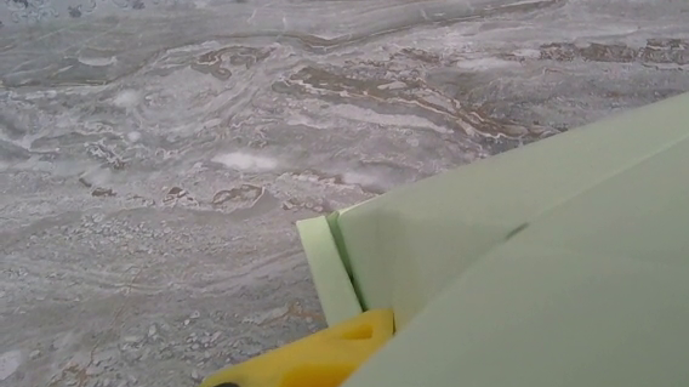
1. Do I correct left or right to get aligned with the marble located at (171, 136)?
My answer: left.
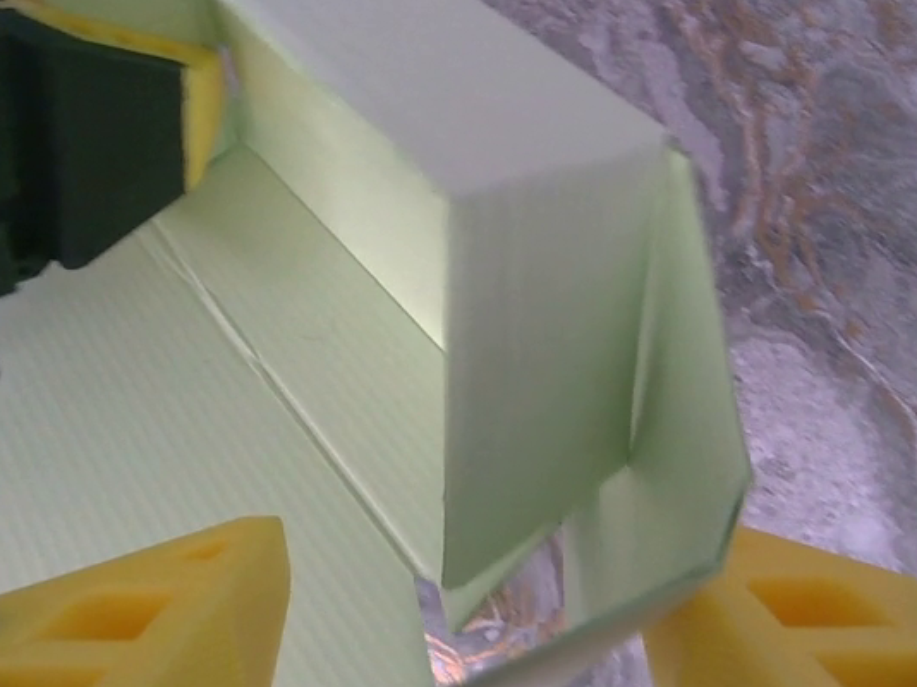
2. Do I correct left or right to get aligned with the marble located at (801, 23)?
My answer: right.
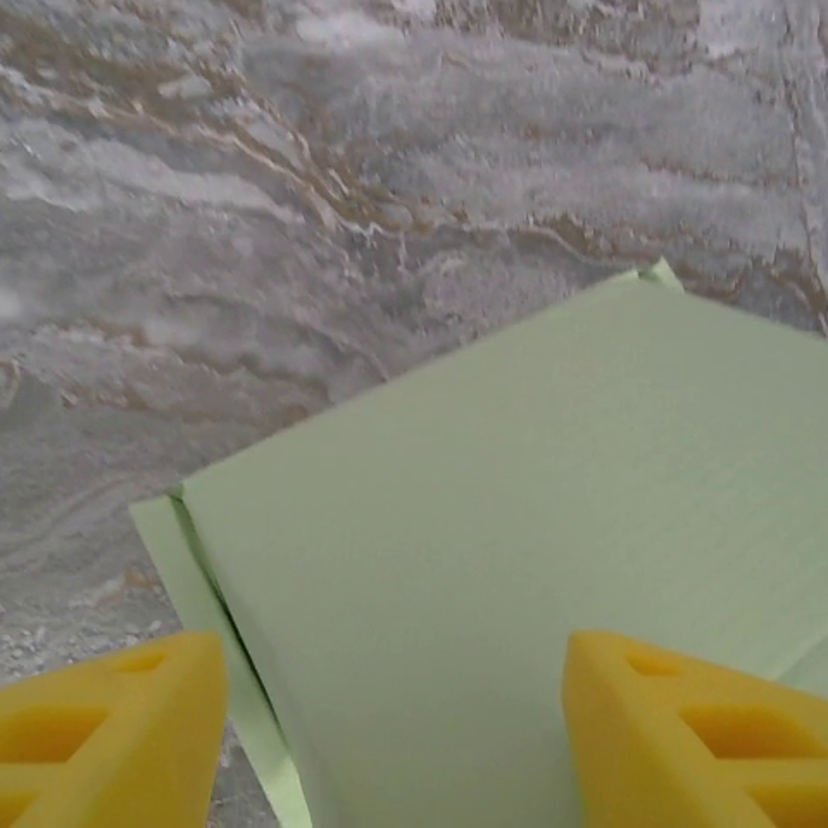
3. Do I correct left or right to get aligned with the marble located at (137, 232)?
My answer: left.
